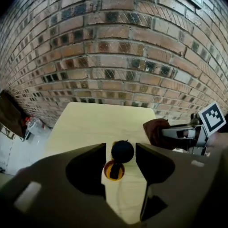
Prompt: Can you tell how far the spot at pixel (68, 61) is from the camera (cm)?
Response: It's 23.9cm away.

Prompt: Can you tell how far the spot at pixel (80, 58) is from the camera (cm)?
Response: It's 23.2cm away.

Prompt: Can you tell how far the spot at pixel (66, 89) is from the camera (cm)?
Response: It's 37.3cm away.

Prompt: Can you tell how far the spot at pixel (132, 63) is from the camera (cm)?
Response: It's 23.6cm away.

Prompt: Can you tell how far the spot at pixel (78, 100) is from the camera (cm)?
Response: It's 43.9cm away.

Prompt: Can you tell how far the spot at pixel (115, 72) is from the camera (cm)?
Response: It's 27.8cm away.

